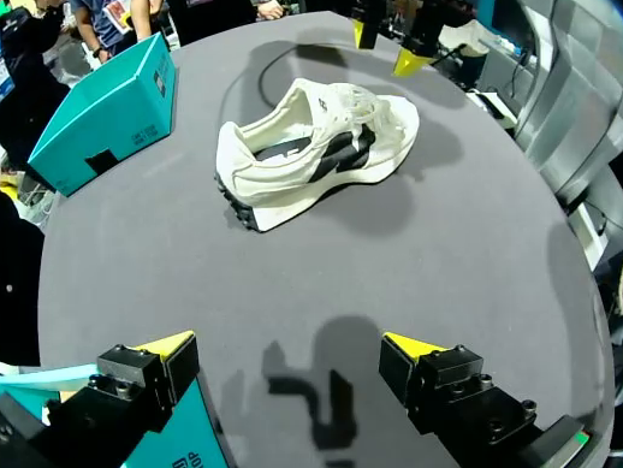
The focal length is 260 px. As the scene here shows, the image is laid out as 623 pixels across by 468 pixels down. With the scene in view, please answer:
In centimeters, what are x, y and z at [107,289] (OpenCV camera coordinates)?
(-28.4, 7.4, 26.6)

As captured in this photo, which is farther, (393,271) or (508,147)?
(508,147)

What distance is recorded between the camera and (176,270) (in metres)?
0.276

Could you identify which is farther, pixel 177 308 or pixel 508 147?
pixel 508 147

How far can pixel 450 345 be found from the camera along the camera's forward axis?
0.223 metres

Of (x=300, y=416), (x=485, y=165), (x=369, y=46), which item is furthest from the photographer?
(x=485, y=165)

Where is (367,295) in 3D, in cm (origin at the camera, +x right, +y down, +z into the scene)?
(5.8, 6.3, 25.4)

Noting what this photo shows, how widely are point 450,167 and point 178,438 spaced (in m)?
0.493

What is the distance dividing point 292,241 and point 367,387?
0.177 metres

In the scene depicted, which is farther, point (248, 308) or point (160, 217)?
point (160, 217)

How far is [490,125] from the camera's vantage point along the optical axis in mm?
379

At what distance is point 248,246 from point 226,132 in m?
0.130

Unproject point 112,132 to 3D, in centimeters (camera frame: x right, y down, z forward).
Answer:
(-34.9, -18.6, 32.2)

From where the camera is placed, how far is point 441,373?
2.41 inches

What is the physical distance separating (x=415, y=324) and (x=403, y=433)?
11.9 centimetres

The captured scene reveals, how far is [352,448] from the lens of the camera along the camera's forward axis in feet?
0.596

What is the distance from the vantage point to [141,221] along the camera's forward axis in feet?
1.022

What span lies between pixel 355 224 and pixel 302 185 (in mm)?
76

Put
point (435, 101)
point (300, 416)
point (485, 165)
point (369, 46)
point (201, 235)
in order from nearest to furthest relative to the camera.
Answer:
point (300, 416)
point (369, 46)
point (201, 235)
point (485, 165)
point (435, 101)

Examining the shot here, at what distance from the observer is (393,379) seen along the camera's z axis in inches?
3.52

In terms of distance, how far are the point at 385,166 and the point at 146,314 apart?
350mm

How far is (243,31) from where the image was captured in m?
0.658

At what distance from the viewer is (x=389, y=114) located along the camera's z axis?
0.920 ft
